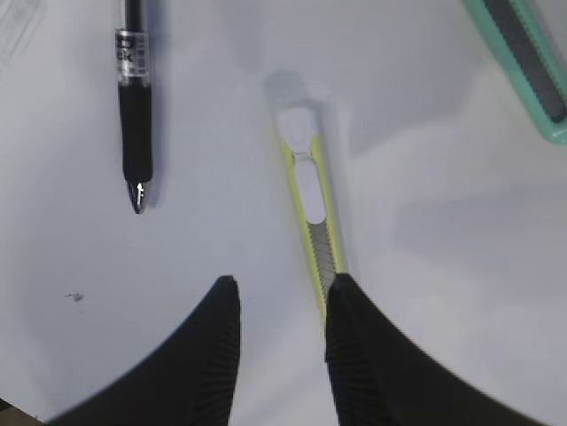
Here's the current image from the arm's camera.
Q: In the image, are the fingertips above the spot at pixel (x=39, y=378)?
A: Yes.
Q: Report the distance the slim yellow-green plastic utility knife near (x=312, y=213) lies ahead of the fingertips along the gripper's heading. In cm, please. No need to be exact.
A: 5 centimetres.
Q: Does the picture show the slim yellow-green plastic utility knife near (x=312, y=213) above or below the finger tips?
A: Above.
